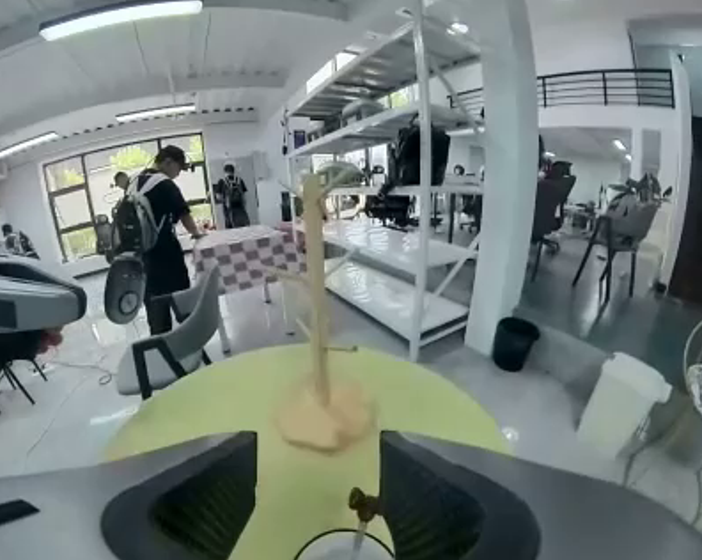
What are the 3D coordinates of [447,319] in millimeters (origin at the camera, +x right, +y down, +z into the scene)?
(656, 263, 1766)

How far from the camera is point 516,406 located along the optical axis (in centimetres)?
125.9

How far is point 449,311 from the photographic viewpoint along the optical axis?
1870mm

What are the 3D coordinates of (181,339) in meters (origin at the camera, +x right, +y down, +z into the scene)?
(-0.577, 0.199, 0.796)

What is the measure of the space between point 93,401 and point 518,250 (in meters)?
2.804

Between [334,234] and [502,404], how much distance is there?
1.826 meters

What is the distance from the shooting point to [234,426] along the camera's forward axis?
35.1 cm

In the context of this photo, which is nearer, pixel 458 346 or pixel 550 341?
pixel 550 341

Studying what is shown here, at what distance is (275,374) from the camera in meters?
0.474

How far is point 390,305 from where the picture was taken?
2.020 metres

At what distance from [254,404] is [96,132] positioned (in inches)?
250.52

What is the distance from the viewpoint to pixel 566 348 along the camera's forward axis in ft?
4.369

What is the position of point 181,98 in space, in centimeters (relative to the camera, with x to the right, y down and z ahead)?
(-264.8, -302.3, 342.4)

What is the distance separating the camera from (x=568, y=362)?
1329 millimetres

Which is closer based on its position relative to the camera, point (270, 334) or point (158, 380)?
point (158, 380)

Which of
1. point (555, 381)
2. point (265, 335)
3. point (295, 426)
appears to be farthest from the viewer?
point (265, 335)

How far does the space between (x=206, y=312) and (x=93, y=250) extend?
5.831 metres

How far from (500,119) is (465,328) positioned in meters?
1.425

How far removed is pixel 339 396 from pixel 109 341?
2611mm

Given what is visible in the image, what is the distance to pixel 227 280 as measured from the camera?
1.623m

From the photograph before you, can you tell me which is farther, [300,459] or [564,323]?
[564,323]

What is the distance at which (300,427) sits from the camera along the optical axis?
0.342 meters

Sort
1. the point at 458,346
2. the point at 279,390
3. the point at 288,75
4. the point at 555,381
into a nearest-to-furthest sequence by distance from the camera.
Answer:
the point at 279,390
the point at 555,381
the point at 458,346
the point at 288,75
